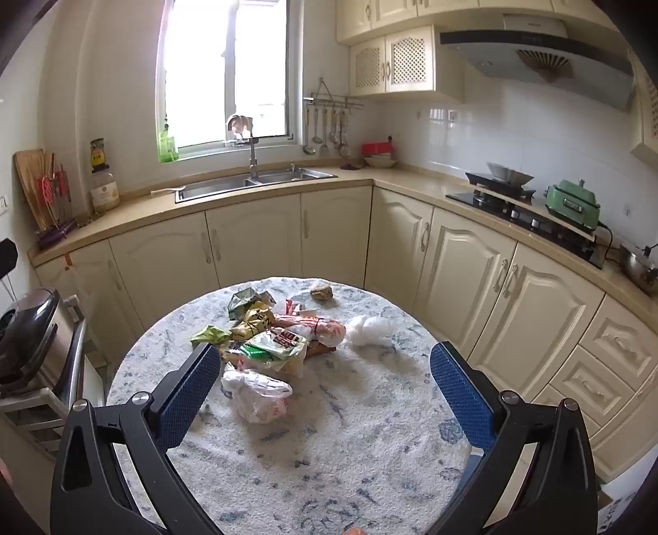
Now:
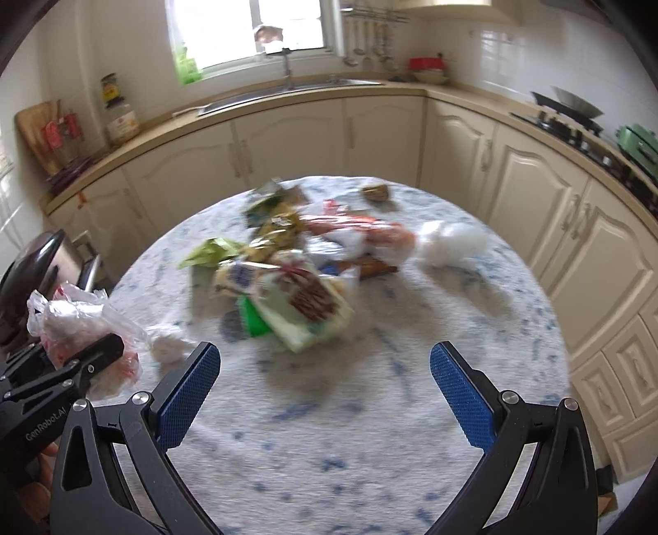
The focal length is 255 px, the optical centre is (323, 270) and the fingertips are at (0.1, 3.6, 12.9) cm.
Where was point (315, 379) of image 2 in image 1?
[285, 416]
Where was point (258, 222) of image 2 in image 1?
[238, 317]
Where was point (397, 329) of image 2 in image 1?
[334, 385]
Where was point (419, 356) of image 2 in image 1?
[349, 400]
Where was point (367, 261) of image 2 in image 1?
[314, 344]
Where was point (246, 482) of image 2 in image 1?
[248, 479]
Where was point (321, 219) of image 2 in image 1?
[284, 318]
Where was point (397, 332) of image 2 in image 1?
[334, 387]
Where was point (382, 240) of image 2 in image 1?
[323, 331]
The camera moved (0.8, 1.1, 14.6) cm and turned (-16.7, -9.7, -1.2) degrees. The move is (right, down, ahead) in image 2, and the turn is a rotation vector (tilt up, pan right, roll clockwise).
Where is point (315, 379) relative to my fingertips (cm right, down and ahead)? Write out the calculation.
Same point in image 1: (285, 416)
Lens distortion: too large to triangulate
Depth by eye ≈ 18.9 cm
Right of the camera ≈ -0.6 cm
Down from the camera ≈ 8.7 cm
Offset = (right, down, depth) - fingertips = (-0.6, 8.7, 18.9) - (0.1, 3.6, 12.9) = (-0.7, 5.1, 6.0) cm
Between the fingers? no
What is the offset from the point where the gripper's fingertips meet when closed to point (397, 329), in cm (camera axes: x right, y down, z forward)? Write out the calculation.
Same point in image 1: (334, 385)
Lens distortion: too large to triangulate
Depth by eye ≈ 21.2 cm
Right of the camera ≈ 6.5 cm
Down from the camera ≈ 5.2 cm
Offset = (right, down, depth) - fingertips = (6.5, 5.2, 21.2) - (0.1, 3.6, 12.9) = (6.4, 1.6, 8.3) cm
Between the fingers? no
